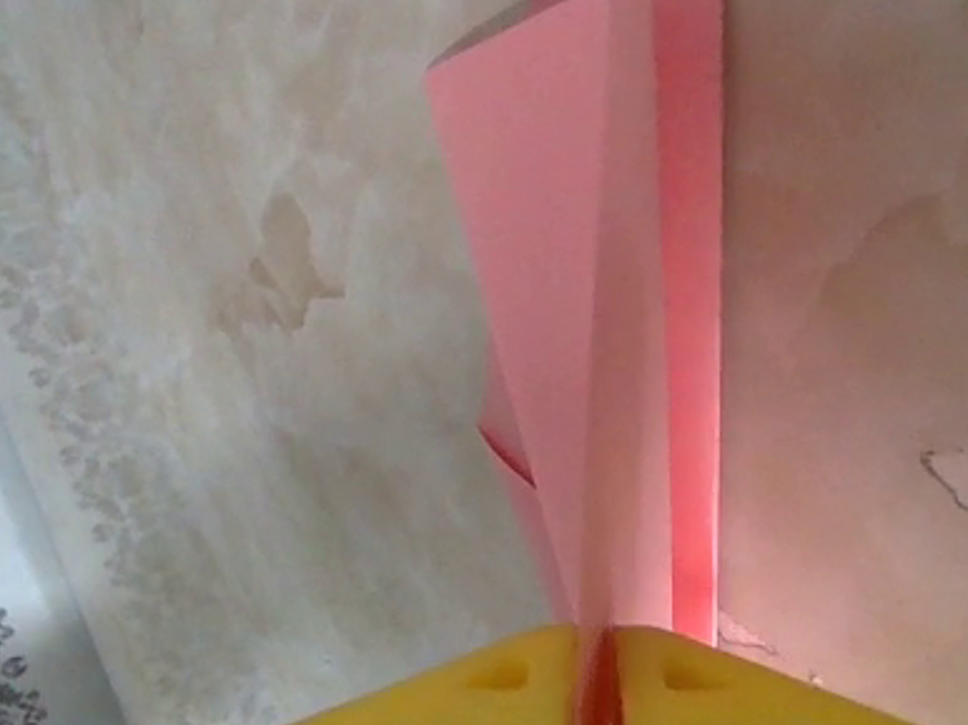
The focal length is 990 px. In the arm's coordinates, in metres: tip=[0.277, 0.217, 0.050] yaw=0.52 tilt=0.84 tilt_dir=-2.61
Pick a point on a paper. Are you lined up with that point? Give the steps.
Paper: at (578, 104)
Spot straight below the gripper: (853, 495)
Offset right in the picture ≈ -0.040 m
Offset up in the picture ≈ 0.040 m
Picture right, in the arm's axes = (cos(yaw), sin(yaw)) = (cos(0.52), sin(0.52)) = (0.868, 0.497)
Picture up, in the arm's axes = (-sin(yaw), cos(yaw)) = (-0.497, 0.868)
Move = offset right × picture right + offset up × picture up = -0.040 × (0.868, 0.497) + 0.040 × (-0.497, 0.868) = (-0.055, 0.015) m
Target = tip + move = (0.277, 0.217) + (-0.055, 0.015) = (0.222, 0.232) m
Length of the move = √((-0.055)² + 0.015²) = 0.057 m
Lined up (within 0.02 m)? 0.057 ≥ 0.02, so no
